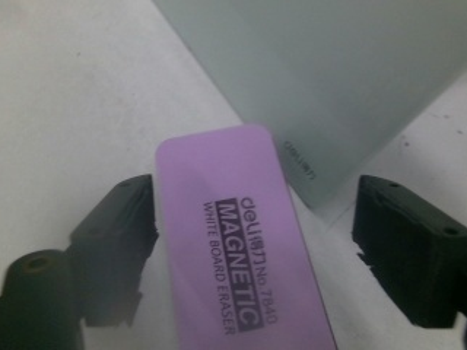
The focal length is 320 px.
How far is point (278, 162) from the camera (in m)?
0.13
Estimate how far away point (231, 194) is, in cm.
12.3
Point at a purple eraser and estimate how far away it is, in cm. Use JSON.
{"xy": [245, 295], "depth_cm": 10.8}
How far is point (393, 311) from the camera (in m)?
0.13
